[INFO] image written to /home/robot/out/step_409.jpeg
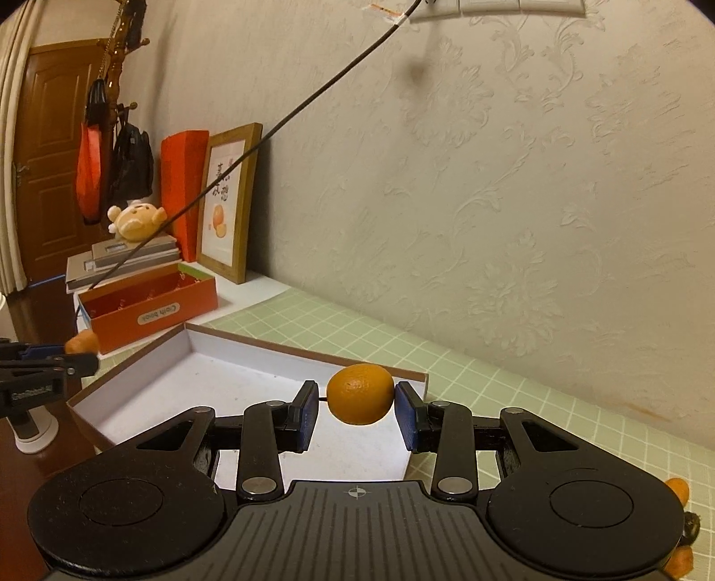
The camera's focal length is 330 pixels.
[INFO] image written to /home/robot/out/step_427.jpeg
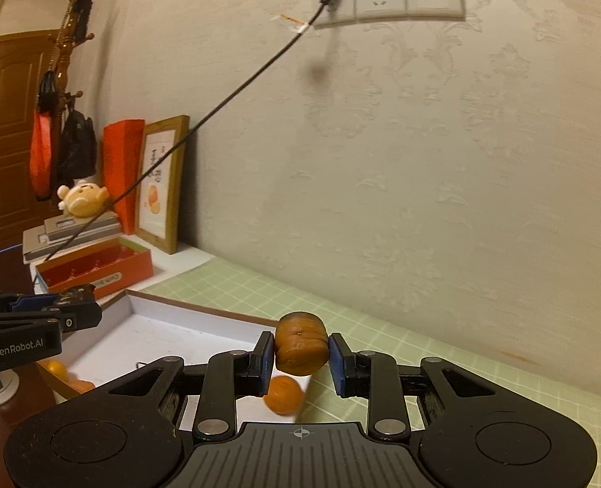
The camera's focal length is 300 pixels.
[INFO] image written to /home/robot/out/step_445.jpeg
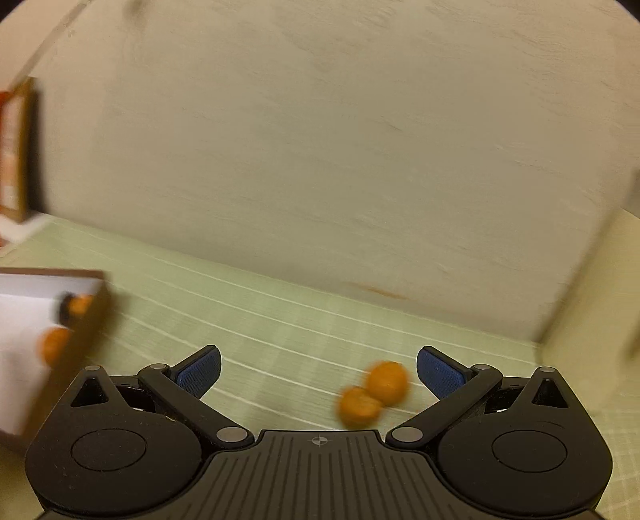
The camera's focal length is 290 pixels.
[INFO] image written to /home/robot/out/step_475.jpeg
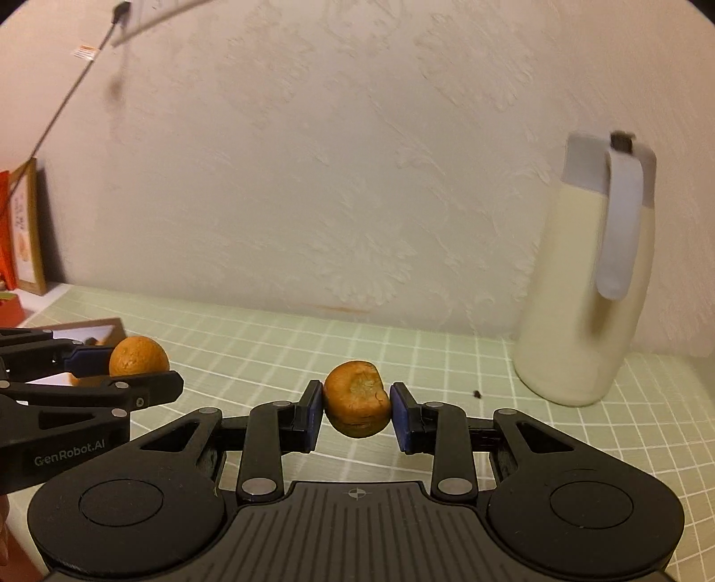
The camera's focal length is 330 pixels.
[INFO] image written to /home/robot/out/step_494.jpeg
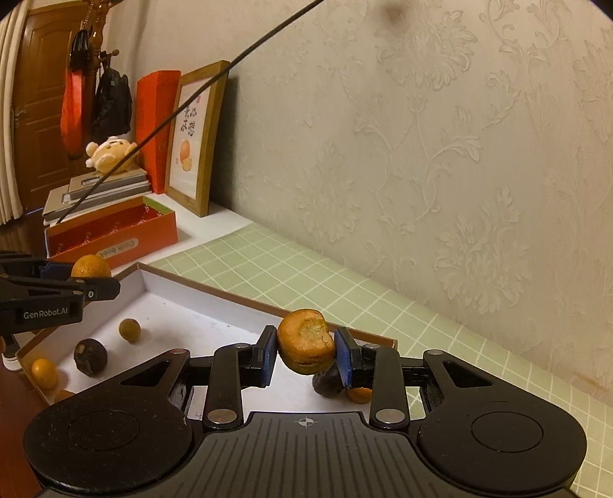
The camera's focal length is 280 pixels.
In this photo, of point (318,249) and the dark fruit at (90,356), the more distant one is point (318,249).
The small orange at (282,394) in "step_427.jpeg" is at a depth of 0.276 metres.
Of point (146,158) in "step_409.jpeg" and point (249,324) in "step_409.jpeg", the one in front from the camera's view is point (249,324) in "step_409.jpeg".
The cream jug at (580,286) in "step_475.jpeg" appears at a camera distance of 0.244 metres.
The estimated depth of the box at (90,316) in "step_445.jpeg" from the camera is 0.226 metres.
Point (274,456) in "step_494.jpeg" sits 0.046 metres from the camera.
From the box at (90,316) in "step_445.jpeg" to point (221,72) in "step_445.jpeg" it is 0.311 metres.
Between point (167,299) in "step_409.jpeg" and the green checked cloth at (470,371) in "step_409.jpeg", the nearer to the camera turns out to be the green checked cloth at (470,371) in "step_409.jpeg".
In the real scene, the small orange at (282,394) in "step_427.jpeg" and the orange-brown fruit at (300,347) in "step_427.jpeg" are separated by 0.185 metres, point to point.
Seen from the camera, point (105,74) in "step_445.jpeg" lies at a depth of 0.309 metres.
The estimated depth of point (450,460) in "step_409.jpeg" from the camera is 0.067 metres.
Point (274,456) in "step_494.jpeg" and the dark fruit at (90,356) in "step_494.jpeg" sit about 0.275 metres from each other.
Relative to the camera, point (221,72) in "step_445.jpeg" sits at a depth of 0.288 metres.
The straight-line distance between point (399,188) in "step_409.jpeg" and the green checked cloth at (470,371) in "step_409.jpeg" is 0.281 metres.
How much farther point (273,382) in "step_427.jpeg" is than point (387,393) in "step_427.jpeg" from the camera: 0.219 metres.
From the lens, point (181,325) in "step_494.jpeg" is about 0.305 metres away.
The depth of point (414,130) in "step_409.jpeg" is 0.427 metres.
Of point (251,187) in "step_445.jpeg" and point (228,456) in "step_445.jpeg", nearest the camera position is point (228,456) in "step_445.jpeg".
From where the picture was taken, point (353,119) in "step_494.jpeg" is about 0.375 metres away.
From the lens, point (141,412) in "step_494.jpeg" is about 0.052 metres away.
